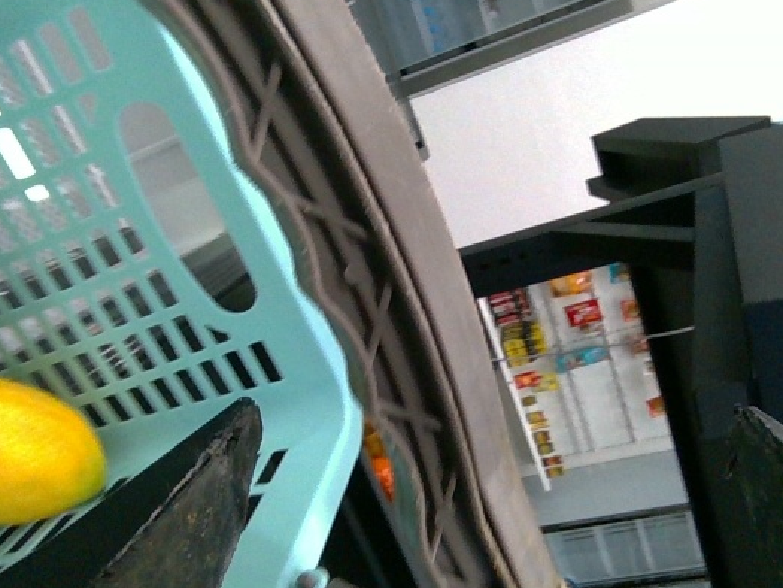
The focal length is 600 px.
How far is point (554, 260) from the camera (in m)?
0.71
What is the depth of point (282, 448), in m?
0.31
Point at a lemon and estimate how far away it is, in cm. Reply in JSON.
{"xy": [18, 455], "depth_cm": 26.3}
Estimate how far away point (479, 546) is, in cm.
10.3
